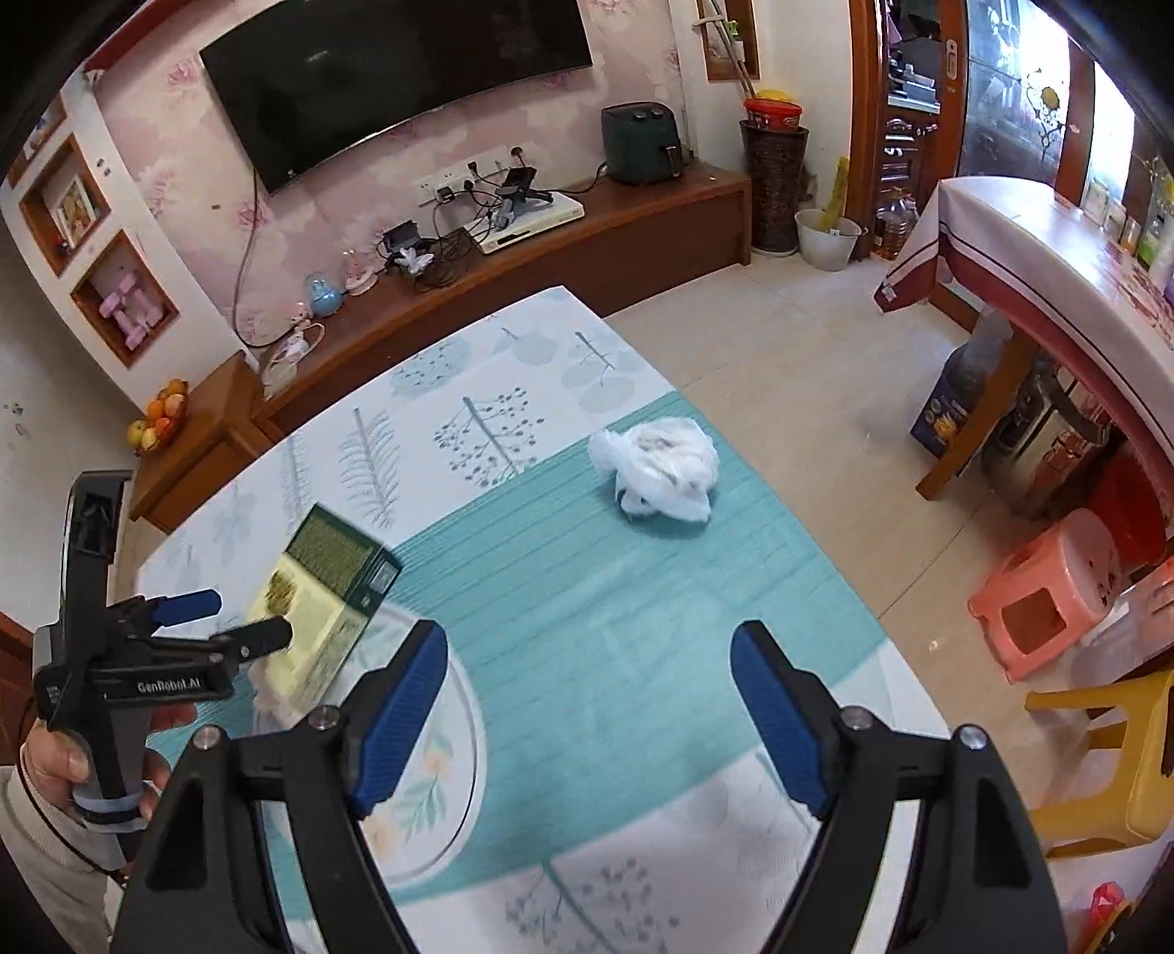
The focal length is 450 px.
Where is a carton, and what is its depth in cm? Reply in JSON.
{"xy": [322, 587], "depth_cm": 25.5}
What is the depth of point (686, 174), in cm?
126.0
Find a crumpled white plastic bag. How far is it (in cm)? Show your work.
Position in the image: (660, 470)
Edges: (590, 461), (719, 473)
Apparent size = √((719 − 590)² + (473 − 461)²) = 130 px
Physical size ≈ 7.6 cm
Depth = focal length × physical size / apparent size = 450 × 7.6 / 130 = 26.3 cm
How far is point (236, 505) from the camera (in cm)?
36.8
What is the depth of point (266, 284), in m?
1.04
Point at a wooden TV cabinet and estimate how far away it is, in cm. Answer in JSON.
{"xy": [573, 235], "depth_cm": 111.1}
